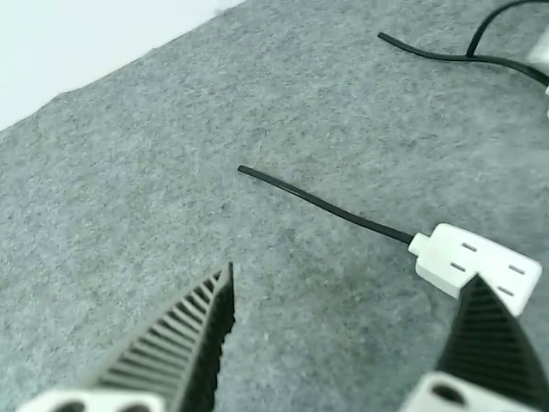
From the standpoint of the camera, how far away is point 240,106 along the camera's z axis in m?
0.317

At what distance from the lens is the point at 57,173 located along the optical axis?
0.336 m

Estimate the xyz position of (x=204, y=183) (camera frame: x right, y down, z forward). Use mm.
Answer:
(-50, -18, 285)

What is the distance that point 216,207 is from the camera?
271mm

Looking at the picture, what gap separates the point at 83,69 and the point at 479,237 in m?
0.379

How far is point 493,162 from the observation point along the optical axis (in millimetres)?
230

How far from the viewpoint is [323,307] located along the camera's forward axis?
0.215 meters

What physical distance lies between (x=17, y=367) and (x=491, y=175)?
0.317 meters

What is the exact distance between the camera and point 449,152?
0.242m

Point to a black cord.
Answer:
(317, 202)

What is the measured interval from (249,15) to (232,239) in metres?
0.243

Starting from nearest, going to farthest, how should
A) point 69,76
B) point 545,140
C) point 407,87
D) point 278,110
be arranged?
1. point 545,140
2. point 407,87
3. point 278,110
4. point 69,76

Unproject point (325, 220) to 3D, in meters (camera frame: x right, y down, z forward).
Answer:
(0.033, 0.008, 0.241)

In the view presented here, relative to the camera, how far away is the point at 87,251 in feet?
0.926

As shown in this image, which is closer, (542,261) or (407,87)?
(542,261)

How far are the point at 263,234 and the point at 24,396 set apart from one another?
17.8 cm

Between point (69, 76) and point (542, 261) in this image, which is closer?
point (542, 261)

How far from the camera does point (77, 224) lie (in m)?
0.299
